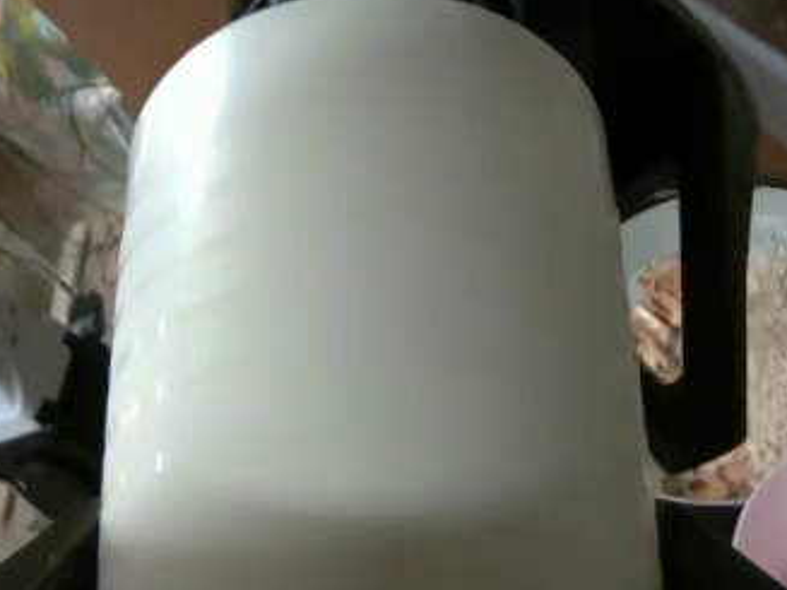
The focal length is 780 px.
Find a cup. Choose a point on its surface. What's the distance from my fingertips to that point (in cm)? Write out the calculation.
Where the fingertips would meet: at (376, 545), depth ≈ 9.5 cm
Cup: at (374, 357), depth ≈ 7.5 cm
Ahead = object depth − fingertip depth = 7.5 − 9.5 = -2.0 cm
Right of the fingertips ≈ 0.0 cm
Down from the fingertips ≈ -2.5 cm
Total distance = √(ahead² + right² + down²) = √((-2.0)² + 0.0² + (-2.5)²) = 3.2 cm
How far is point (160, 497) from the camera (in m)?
0.076
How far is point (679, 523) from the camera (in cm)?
8.6
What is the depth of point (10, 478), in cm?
44.1
